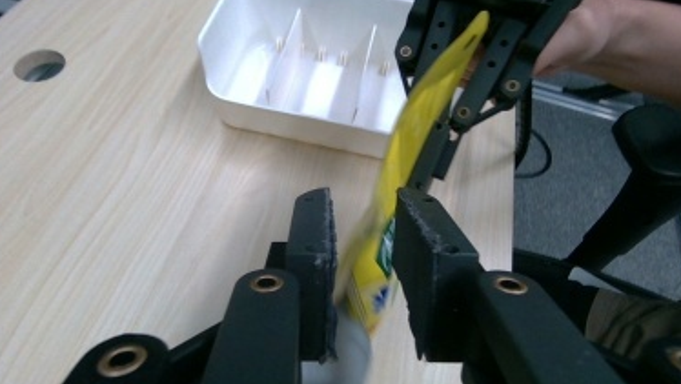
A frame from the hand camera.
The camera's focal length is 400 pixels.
The depth of the spot at x=416, y=57 is 191 mm.
Seen from the camera, the spot at x=550, y=139 lies at a depth of 1342 mm.
From the spot at x=416, y=57 to the spot at x=279, y=315 it is 160 mm.
Between the spot at x=68, y=42 and the spot at x=397, y=60, the distance is 435 mm.
Of the pair the spot at x=332, y=95 and the spot at x=397, y=60, the one farther out is the spot at x=332, y=95.
